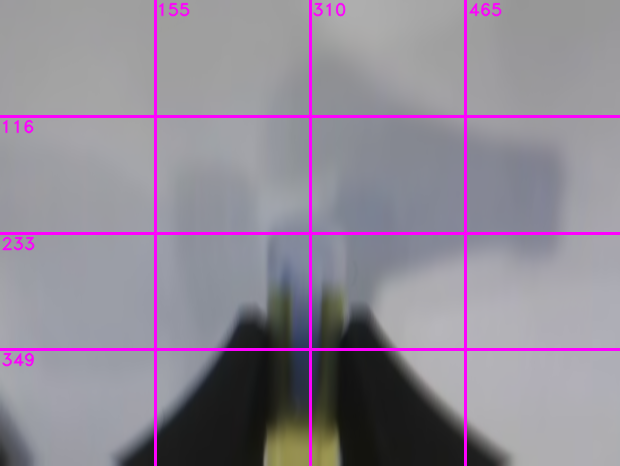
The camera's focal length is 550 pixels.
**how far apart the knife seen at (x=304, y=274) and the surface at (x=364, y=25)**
5.2 centimeters

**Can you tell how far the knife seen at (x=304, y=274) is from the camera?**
10.6 centimeters

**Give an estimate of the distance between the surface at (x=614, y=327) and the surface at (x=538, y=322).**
1.8 centimeters

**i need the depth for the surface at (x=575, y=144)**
11.9 centimeters

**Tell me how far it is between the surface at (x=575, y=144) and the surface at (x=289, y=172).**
6.1 centimeters

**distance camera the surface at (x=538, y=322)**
13.2 centimeters

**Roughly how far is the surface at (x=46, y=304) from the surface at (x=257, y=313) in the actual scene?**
5.0 centimeters

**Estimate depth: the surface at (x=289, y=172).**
12.1 centimeters

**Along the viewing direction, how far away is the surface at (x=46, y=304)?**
13.3 centimeters

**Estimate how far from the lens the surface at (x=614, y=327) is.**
13.3 centimeters

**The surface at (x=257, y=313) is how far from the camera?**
13.3 centimeters

